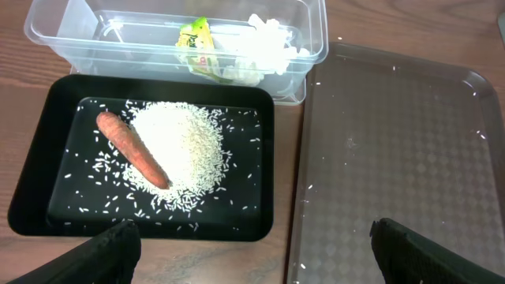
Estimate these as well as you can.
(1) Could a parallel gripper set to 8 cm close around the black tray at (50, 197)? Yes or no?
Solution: No.
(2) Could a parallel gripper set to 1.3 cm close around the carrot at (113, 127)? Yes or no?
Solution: No.
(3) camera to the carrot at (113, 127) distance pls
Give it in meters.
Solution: 0.310
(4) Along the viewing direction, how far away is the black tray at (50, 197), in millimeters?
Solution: 299
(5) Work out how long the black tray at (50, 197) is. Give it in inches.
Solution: 10.9
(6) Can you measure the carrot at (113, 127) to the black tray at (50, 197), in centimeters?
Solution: 10.9
